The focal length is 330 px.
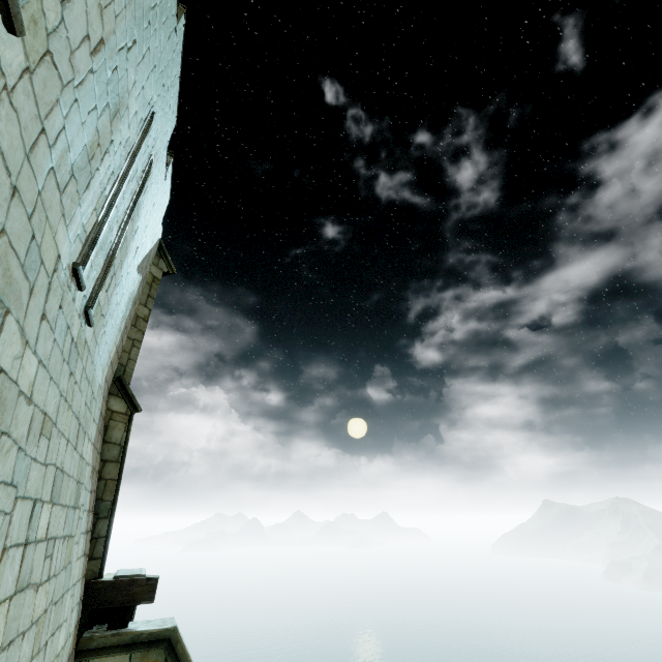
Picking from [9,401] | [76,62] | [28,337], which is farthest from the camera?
[76,62]

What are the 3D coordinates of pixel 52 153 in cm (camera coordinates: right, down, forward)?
(-231, -147, 275)

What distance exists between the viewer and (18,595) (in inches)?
112

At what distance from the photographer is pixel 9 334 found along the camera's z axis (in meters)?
2.28

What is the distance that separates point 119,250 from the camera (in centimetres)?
566

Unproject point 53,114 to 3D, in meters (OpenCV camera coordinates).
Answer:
(-2.22, -1.73, 2.64)

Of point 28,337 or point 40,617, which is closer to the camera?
point 28,337

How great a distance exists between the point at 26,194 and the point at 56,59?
110 centimetres

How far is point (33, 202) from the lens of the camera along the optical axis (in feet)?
8.21

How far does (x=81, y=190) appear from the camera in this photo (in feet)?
11.5

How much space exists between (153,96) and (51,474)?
18.8ft

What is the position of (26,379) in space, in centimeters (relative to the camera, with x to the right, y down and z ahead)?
(-244, 38, 265)

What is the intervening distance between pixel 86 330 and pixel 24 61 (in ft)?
11.3

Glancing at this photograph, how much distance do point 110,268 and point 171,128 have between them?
4386 mm

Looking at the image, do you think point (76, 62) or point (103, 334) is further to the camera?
point (103, 334)

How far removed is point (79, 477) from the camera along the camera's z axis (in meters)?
5.09

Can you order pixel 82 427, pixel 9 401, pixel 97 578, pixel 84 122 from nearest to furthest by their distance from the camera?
pixel 9 401 → pixel 84 122 → pixel 82 427 → pixel 97 578

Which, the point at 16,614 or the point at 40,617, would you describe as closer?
the point at 16,614

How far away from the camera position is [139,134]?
5.10m

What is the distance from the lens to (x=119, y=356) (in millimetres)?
7941

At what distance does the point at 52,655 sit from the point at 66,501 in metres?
1.91

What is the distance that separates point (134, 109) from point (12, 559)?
17.7 feet

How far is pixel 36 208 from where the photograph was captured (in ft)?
8.44
